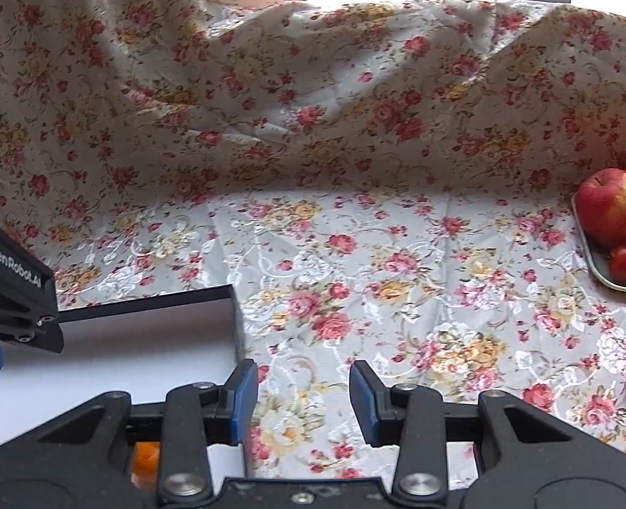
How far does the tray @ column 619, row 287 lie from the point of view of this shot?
278 mm
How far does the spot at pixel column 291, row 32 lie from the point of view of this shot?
376 mm
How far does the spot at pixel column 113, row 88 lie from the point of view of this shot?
368 mm
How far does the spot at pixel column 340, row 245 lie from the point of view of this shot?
357 mm
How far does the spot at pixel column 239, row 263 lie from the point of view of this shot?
352 mm
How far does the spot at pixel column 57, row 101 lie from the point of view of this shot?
371 mm
